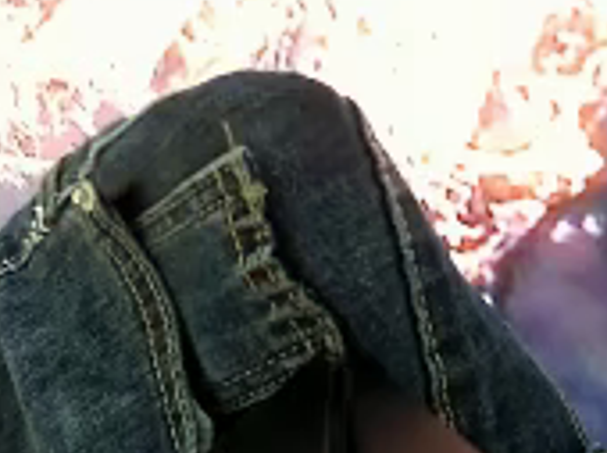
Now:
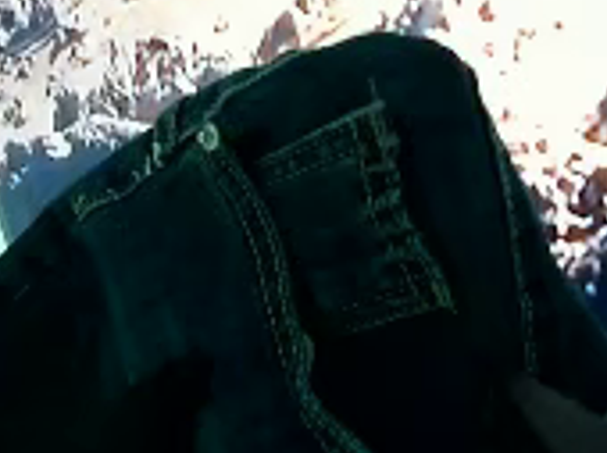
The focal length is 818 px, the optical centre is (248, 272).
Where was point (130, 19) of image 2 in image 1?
[28, 61]
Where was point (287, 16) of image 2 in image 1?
[175, 45]
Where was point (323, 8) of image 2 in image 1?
[208, 35]
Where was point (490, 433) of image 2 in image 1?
on the gripper
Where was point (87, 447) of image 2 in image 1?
on the gripper
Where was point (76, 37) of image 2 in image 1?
out of view
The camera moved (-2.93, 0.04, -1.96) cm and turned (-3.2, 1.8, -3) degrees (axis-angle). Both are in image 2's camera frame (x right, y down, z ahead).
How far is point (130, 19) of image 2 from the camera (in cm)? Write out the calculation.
Same point in image 1: (28, 61)
Lens distortion: small
Corrected for the turn = (28, 61) rotated by (3.2, -1.8, 3) degrees = (9, -3)
Shift in x = 9 - 130 = -121 px
Pixels from centre = 9 - 248 = -239 px
Depth = (focal length * move right - pixels from centre * move ahead) / shift = (818 * (-2.93) - (-239) * (-1.96)) / (-121) = (-2396.74 - 468.44) / (-121) = -2865.18 / (-121) = 23.7 cm
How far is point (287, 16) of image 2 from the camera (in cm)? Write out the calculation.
Same point in image 1: (175, 45)
Lens distortion: small
Corrected for the turn = (175, 45) rotated by (3.2, -1.8, 3) degrees = (161, -10)
Shift in x = 161 - 287 = -126 px
Pixels from centre = 161 - 248 = -87 px
Depth = (focal length * move right - pixels from centre * move ahead) / shift = (818 * (-2.93) - (-87) * (-1.96)) / (-126) = (-2396.74 - 170.52) / (-126) = -2567.26 / (-126) = 20.4 cm
